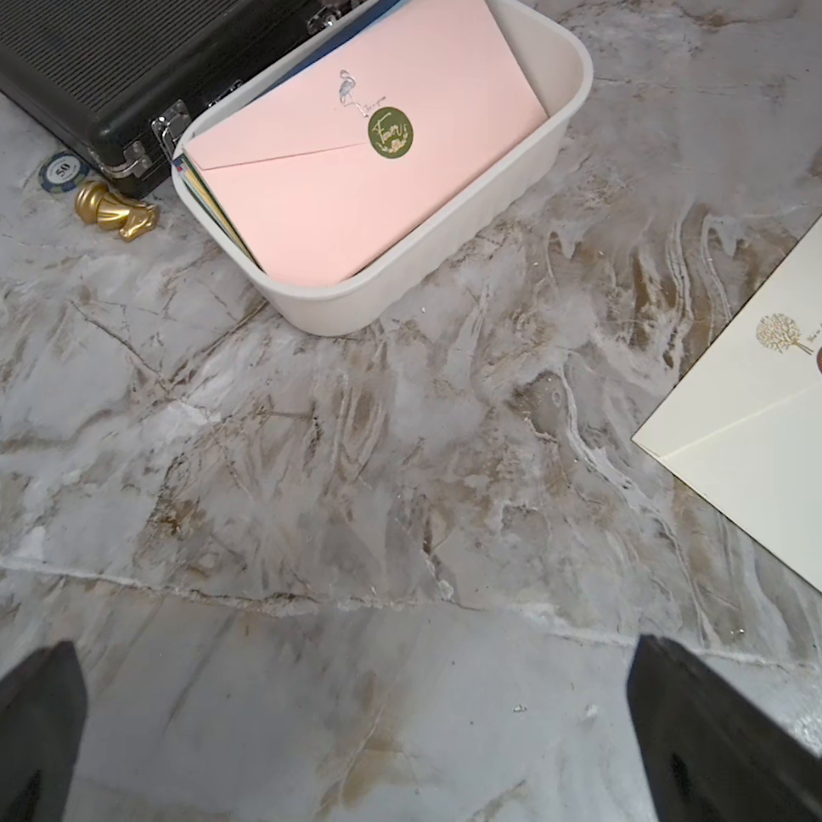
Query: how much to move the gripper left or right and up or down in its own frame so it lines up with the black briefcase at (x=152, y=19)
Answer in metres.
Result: 0.144 metres to the left, 0.100 metres up
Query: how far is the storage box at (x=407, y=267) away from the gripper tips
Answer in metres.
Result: About 0.243 metres
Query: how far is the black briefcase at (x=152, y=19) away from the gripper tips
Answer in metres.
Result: About 0.435 metres
